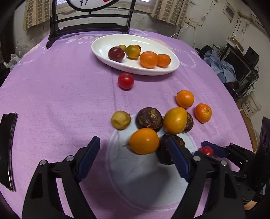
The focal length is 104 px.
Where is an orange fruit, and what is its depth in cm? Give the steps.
Position in the image: (144, 141)
Edge pixels: (129, 147), (158, 136)
Apparent size = sqrt((158 - 129)**2 + (147 - 136)**2) = 31 px
Actual size ~ 3.8 cm
Depth = focal length * actual size / apparent size = 104 * 3.8 / 31 = 12.7 cm
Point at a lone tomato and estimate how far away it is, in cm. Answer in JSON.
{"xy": [125, 81], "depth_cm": 17.8}
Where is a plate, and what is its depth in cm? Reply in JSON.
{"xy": [104, 41], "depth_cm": 26.9}
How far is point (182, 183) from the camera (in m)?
0.117
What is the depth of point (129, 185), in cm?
10.8
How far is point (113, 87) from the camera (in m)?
0.190
